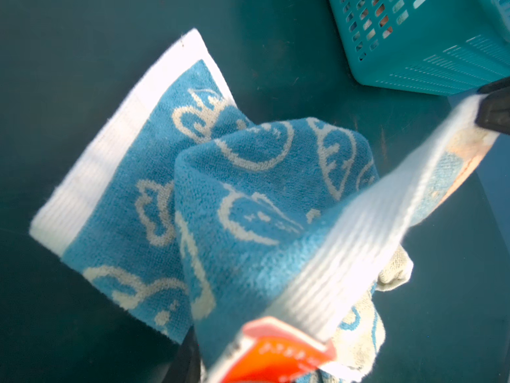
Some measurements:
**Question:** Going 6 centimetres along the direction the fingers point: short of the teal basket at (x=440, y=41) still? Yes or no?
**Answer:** yes

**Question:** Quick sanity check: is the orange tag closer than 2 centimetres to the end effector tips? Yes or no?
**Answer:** no

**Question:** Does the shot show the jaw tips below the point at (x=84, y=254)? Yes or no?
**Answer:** yes

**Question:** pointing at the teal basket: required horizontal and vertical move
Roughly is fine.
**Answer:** right by 17 centimetres and up by 11 centimetres

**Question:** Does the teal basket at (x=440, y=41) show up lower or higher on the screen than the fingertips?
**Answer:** higher

